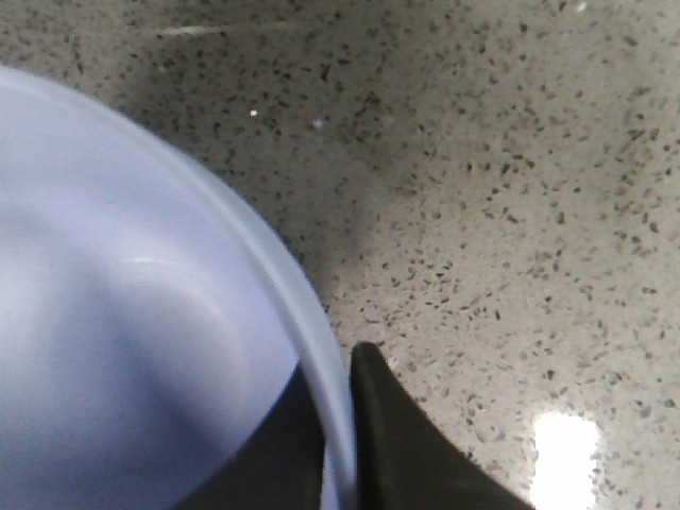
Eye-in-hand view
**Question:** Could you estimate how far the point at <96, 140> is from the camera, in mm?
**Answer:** approximately 108 millimeters

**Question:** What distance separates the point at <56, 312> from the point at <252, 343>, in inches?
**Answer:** approximately 2.4 inches

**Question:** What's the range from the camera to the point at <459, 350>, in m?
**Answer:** approximately 0.156 meters

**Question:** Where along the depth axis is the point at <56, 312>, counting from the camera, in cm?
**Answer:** approximately 15.4 centimeters

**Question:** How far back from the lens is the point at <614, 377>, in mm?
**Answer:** approximately 149 millimeters

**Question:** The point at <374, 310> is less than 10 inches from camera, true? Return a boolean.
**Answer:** true

